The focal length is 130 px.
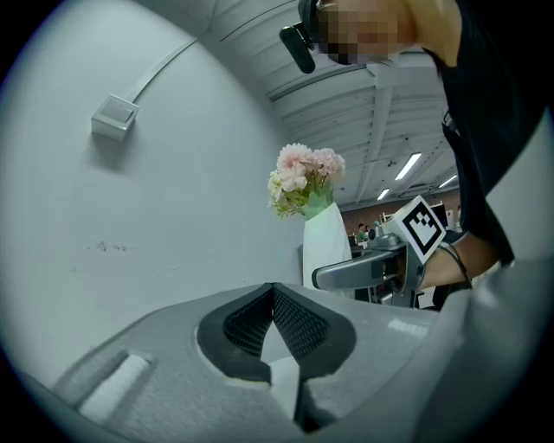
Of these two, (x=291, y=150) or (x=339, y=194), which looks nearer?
(x=291, y=150)

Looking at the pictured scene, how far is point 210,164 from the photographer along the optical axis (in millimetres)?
463

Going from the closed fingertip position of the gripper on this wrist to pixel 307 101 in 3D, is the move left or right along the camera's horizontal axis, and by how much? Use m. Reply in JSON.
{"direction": "right", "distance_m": 0.333}

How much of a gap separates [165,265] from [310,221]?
361 millimetres

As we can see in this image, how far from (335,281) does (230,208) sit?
48.2 centimetres

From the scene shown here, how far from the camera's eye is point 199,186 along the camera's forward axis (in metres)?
0.408

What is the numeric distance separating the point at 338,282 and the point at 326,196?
119mm

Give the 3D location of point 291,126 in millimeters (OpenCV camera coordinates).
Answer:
(218, -1321, 1589)

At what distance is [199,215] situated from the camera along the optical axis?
390 millimetres

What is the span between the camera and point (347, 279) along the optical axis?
12.0 centimetres

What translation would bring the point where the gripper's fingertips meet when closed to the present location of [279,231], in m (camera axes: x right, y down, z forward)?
(0.015, 0.016, 0.736)

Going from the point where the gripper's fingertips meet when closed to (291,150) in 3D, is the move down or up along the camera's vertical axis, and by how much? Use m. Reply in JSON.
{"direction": "up", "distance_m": 0.156}

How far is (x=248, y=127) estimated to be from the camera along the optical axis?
776 millimetres

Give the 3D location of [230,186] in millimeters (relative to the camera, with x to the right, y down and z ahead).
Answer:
(-198, -152, 547)

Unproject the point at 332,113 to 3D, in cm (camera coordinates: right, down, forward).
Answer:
(78.4, -147.5, 141.0)

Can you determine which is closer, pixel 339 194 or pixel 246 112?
pixel 246 112

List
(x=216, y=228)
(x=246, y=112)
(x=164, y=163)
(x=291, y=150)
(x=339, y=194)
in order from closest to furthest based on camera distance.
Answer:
(x=291, y=150) → (x=164, y=163) → (x=216, y=228) → (x=246, y=112) → (x=339, y=194)

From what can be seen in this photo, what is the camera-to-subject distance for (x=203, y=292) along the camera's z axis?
1.114 feet

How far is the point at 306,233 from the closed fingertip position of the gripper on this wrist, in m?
0.092

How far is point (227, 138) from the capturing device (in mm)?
575

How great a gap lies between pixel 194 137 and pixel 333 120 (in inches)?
77.39

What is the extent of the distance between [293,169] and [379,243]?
15.6 cm

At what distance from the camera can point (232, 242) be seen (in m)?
0.492

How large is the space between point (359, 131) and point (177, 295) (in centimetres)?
280.1

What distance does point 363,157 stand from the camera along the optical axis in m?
2.370

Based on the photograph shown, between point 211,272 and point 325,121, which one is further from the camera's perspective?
point 325,121

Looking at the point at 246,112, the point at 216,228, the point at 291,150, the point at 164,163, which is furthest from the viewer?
the point at 246,112
